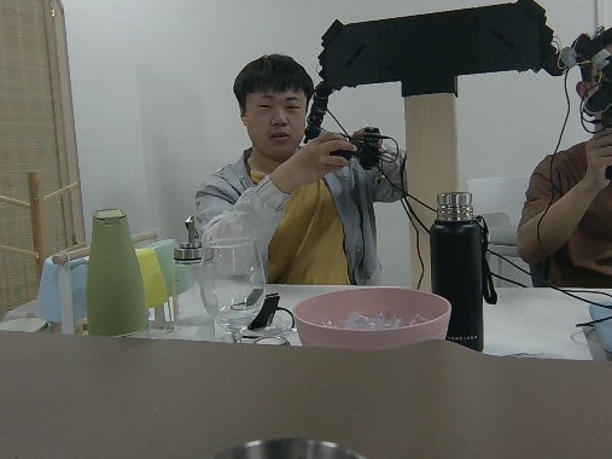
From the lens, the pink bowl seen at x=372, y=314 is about 31.0 inches away.
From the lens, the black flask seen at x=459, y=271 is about 30.0 inches away.
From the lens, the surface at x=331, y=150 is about 43.3 inches away.
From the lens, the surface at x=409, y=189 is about 43.4 inches away.
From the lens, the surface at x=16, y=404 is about 18.1 inches away.
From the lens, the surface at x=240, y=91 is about 52.1 inches away.
